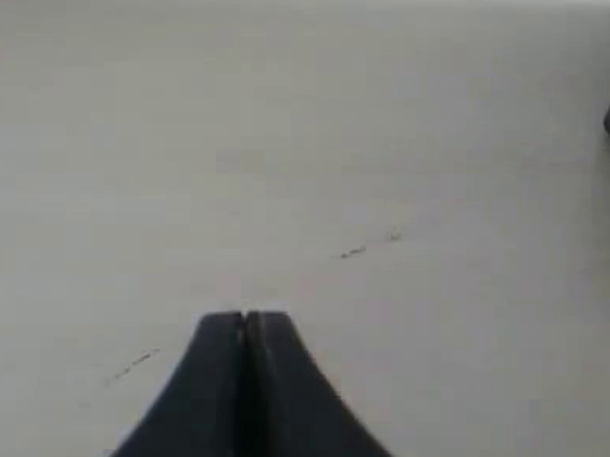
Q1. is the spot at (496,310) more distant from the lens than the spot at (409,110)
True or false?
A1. False

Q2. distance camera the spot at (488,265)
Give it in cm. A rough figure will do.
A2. 37 centimetres

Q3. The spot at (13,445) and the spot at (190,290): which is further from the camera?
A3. The spot at (190,290)

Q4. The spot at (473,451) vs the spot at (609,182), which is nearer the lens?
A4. The spot at (473,451)

